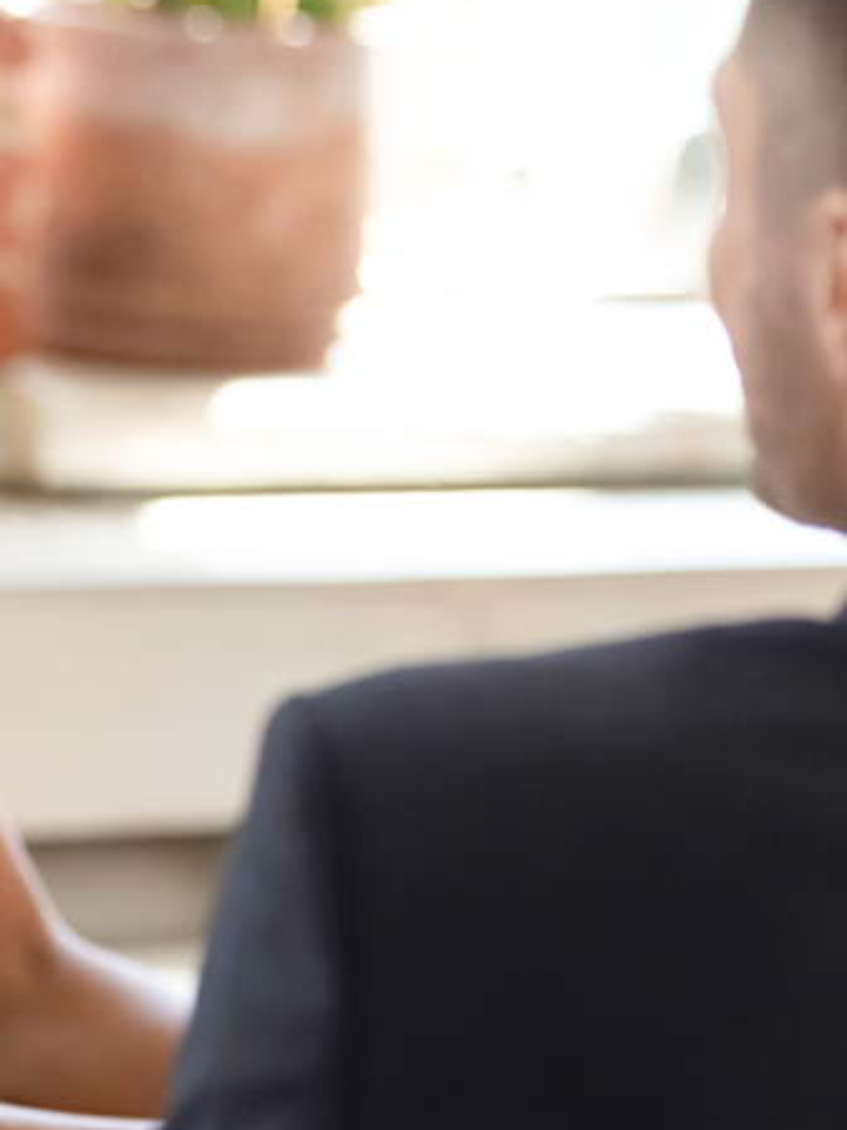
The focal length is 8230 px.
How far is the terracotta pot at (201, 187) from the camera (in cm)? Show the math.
Edge pixels: (185, 16), (185, 368)
True size ~ 21.9 cm
Size in pixels = 368 - 16 = 352 px
Depth = focal length * true size / size in pixels = 8230 * 21.9 / 352 = 512.0 cm
